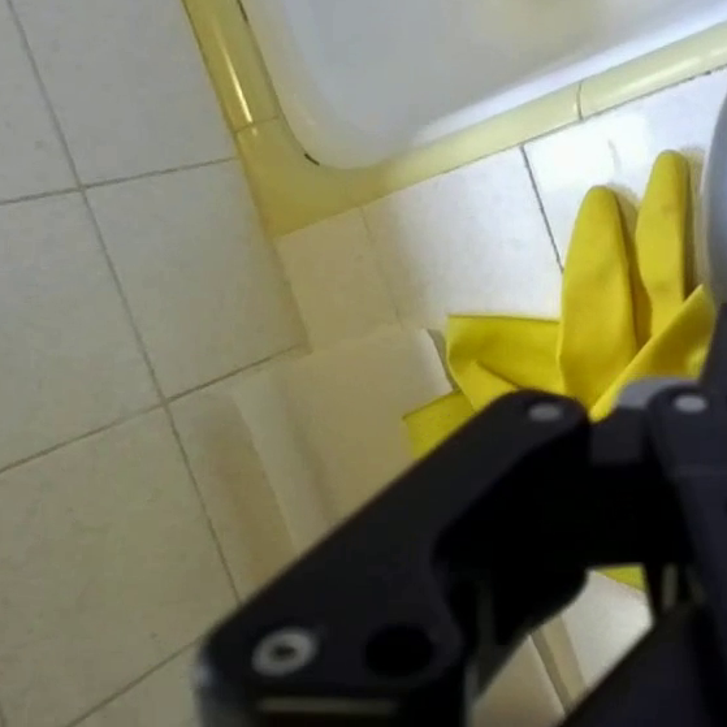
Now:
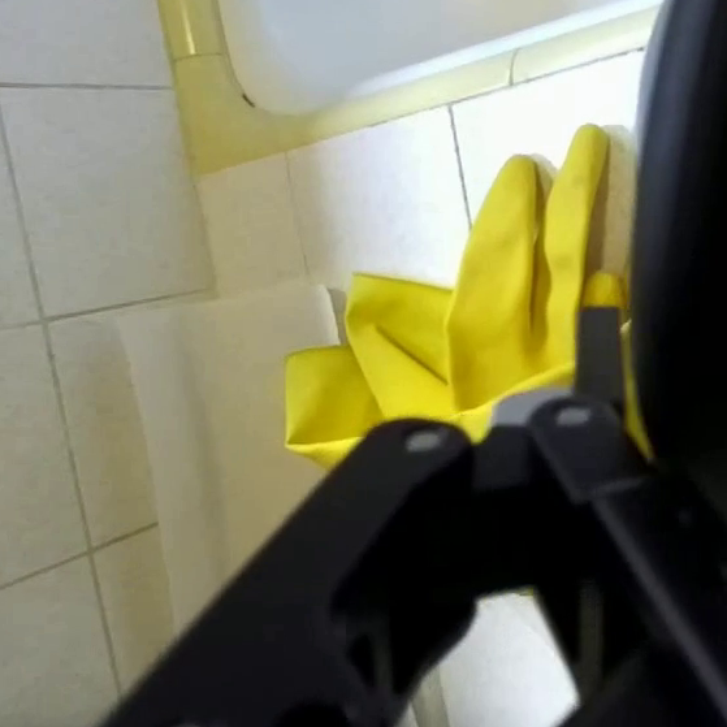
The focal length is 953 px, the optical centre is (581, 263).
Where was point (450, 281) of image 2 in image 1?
[548, 313]
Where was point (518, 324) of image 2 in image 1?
[626, 348]
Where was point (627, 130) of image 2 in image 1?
[703, 151]
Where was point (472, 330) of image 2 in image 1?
[584, 359]
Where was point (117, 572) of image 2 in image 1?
hidden
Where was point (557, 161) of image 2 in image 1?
[638, 189]
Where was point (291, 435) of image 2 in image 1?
hidden
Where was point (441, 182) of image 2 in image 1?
[522, 219]
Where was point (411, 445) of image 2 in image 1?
on the gripper
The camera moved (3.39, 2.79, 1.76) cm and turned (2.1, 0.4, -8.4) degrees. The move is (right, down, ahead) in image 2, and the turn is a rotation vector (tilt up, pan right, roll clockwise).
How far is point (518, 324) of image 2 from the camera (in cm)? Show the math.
Match in image 1: (626, 348)
Lens distortion: small
With the camera's turn undone = (626, 348) rotated by (-2.1, -0.4, 8.4) degrees = (604, 388)
Shift in x = 604 - 518 = 86 px
Pixels from centre = 604 - 581 = 23 px
Depth = (focal length · move right - pixels from centre · move ahead) / shift = (953 · 3.39 - 23 · 1.76) / 86 = (3230.67 - 40.48) / 86 = 3190.19 / 86 = 37.1 cm
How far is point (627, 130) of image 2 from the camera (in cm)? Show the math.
Match in image 1: (703, 151)
Lens distortion: small
With the camera's turn undone = (703, 151) rotated by (-2.1, -0.4, 8.4) degrees = (708, 205)
Shift in x = 708 - 627 = 81 px
Pixels from centre = 708 - 581 = 127 px
Depth = (focal length · move right - pixels from centre · move ahead) / shift = (953 · 3.39 - 127 · 1.76) / 81 = (3230.67 - 223.52) / 81 = 3007.15 / 81 = 37.1 cm
